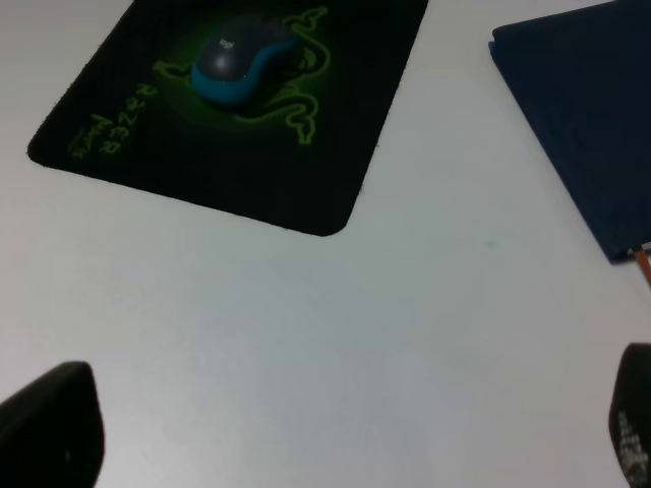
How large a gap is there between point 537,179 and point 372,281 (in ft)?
0.455

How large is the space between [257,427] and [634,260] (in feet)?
0.830

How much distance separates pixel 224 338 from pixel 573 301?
0.700ft

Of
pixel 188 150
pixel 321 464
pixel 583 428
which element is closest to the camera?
pixel 583 428

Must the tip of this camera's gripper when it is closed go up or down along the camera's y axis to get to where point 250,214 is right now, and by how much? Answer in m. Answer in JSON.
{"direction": "up", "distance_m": 0.053}

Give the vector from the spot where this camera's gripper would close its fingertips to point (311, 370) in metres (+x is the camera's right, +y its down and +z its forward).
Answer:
(-0.015, 0.042, 0.238)

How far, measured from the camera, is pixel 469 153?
44.0 centimetres

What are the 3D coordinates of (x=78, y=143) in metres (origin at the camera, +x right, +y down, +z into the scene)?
(-0.187, -0.077, 0.460)

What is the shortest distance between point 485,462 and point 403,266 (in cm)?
12.5

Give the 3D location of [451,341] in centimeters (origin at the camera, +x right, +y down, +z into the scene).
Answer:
(7.1, 5.6, 36.8)

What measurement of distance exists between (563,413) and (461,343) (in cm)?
25.6

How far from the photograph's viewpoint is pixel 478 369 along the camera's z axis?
0.359 metres

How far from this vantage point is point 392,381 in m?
0.356

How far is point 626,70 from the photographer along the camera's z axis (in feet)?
1.501

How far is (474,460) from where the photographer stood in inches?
13.10

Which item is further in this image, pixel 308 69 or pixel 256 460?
pixel 308 69

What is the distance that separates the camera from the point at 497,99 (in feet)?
1.530

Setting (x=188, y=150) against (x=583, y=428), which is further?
(x=188, y=150)

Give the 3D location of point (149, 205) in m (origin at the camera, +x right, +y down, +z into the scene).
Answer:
(-0.126, -0.029, 0.429)

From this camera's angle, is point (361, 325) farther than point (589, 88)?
No

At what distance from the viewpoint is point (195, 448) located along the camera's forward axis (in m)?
0.342

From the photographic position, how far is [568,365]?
11.2cm

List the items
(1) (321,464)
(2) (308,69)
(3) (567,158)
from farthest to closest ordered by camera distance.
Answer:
(2) (308,69)
(3) (567,158)
(1) (321,464)

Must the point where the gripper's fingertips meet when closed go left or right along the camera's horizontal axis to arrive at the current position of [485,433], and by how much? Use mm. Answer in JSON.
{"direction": "right", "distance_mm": 81}

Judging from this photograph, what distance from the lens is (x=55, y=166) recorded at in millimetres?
451

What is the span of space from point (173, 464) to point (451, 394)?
0.518 feet

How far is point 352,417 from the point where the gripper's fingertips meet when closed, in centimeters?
23.3
